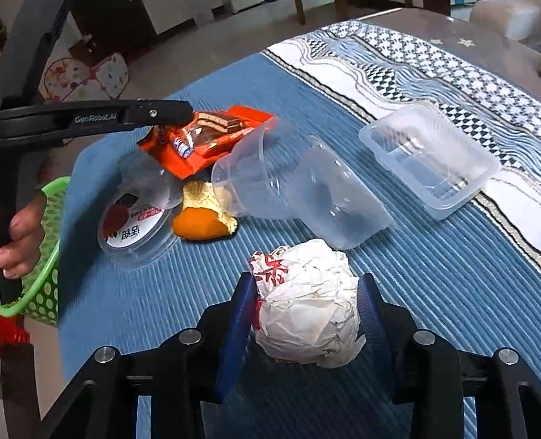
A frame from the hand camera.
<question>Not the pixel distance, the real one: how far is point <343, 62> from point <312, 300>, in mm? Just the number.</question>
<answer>303</answer>
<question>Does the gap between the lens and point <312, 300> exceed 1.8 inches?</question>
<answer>yep</answer>
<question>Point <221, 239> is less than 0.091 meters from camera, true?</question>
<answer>nope</answer>
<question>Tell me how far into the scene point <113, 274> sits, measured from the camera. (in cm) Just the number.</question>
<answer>21.8</answer>
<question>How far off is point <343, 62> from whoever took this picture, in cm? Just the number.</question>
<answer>30.4</answer>
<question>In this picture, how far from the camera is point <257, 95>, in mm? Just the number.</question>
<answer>309</answer>
